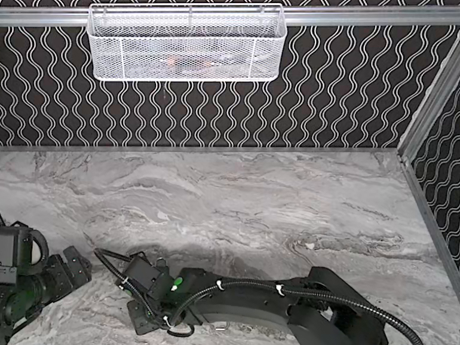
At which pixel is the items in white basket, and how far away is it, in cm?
(168, 60), 97.5 cm
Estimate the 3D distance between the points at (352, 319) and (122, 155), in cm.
79.6
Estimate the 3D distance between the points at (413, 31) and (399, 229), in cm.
45.2
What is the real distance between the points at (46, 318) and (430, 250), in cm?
87.3
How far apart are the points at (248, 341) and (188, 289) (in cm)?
29.0
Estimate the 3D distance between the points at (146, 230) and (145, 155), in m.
0.252
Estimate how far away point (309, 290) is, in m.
0.549
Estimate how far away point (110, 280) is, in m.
0.712
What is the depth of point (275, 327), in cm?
55.5
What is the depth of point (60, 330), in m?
0.909
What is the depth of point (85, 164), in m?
1.192
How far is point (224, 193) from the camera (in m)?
1.134
